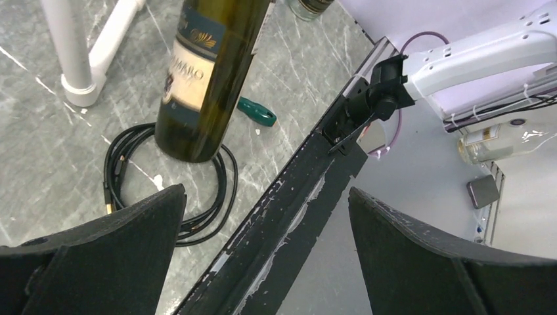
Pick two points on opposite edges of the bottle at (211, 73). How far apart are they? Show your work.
True size ≈ 6.7 cm
Edges: (171, 59), (242, 85)
Size in pixels = √((242 − 171)² + (85 − 59)²) = 76 px
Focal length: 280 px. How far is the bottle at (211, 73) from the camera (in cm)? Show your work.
Distance from the camera = focal length × true size / size in pixels = 280 × 6.7 / 76 = 24.7 cm
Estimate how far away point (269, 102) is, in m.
0.50
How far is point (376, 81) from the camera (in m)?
0.48
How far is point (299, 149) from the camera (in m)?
0.51
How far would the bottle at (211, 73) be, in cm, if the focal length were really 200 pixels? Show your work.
Distance from the camera = focal length × true size / size in pixels = 200 × 6.7 / 76 = 17.6 cm
